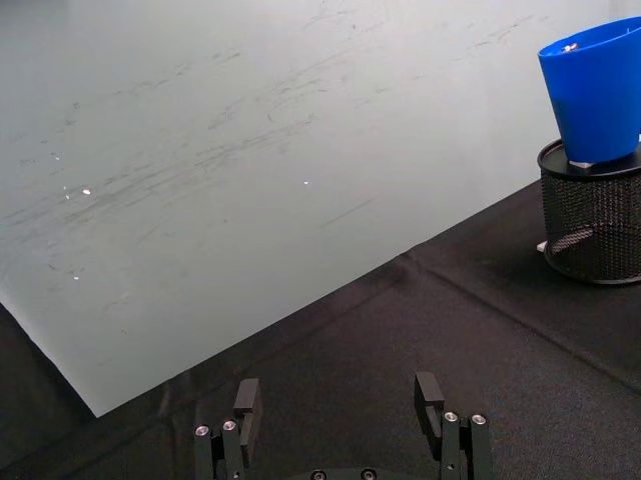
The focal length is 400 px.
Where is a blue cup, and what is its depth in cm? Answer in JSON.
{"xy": [591, 90], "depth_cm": 25.4}
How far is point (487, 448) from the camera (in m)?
0.133
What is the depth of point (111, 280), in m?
0.645
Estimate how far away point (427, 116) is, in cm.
75.2
